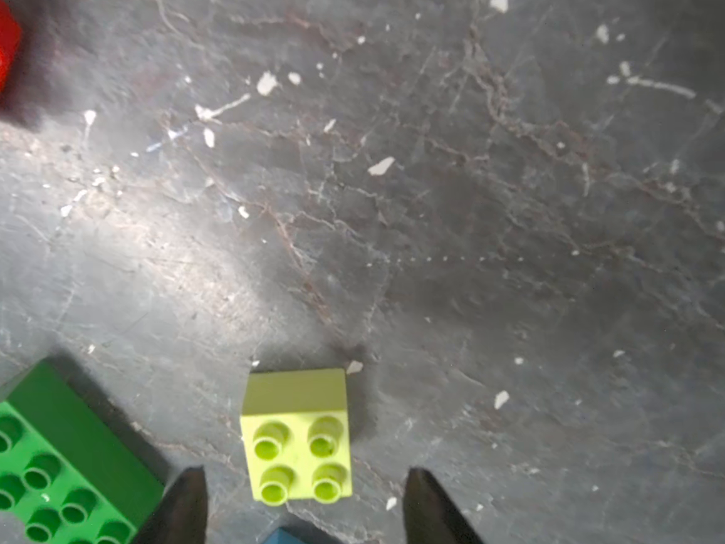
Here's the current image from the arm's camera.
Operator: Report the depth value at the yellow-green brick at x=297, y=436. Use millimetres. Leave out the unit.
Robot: 126
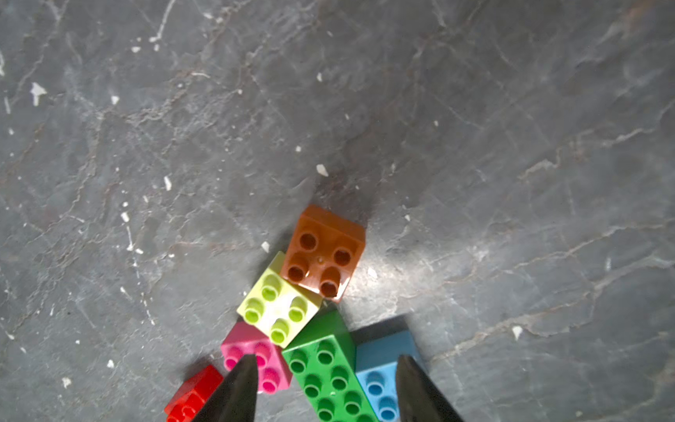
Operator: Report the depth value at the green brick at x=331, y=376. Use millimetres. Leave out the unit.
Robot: 134
